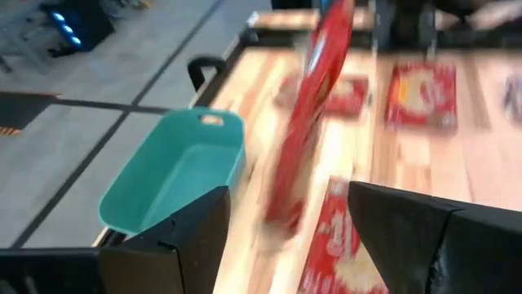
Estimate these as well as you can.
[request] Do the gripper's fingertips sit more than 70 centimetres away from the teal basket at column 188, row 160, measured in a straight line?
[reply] No.
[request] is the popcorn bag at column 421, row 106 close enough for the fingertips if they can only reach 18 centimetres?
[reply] No.
